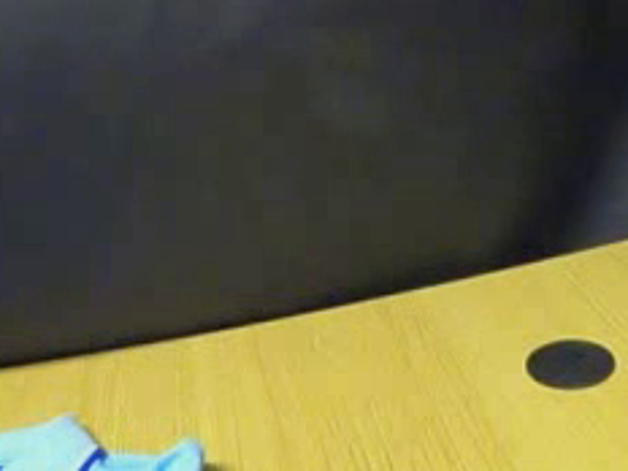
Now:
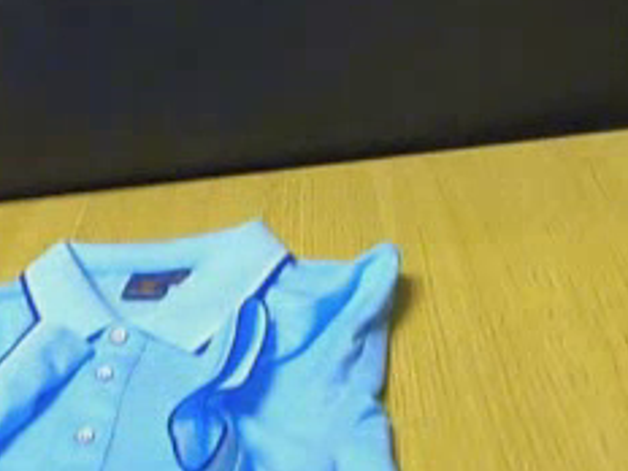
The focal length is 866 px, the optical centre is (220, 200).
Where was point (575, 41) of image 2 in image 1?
[390, 191]
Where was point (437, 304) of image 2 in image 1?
out of view
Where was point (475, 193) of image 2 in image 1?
[291, 363]
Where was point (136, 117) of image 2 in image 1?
out of view
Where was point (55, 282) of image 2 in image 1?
out of view
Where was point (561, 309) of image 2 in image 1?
out of view
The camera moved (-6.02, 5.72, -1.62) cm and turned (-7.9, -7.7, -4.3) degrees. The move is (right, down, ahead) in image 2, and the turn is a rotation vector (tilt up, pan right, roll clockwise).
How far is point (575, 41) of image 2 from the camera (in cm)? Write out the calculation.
In image 1: (390, 191)
Lens distortion: too large to triangulate
Estimated depth ≈ 60.4 cm
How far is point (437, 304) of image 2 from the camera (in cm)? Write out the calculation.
In image 1: out of view, so can't triangulate
Estimated depth ≈ 48.1 cm
